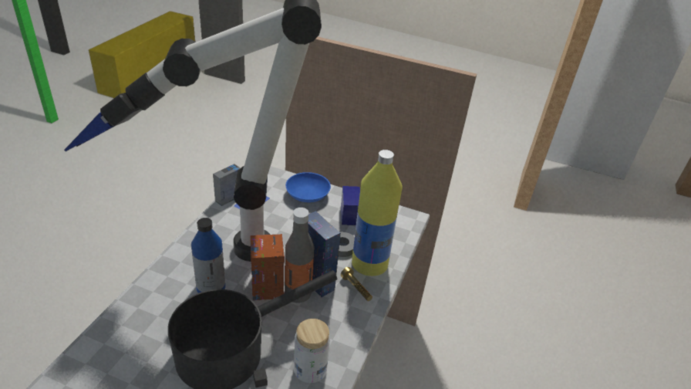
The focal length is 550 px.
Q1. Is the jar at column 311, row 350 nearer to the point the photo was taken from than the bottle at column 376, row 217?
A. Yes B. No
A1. A

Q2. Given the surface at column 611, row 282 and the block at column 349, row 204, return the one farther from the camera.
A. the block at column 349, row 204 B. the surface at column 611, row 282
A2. B

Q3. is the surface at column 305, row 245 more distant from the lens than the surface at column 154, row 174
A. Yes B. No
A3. B

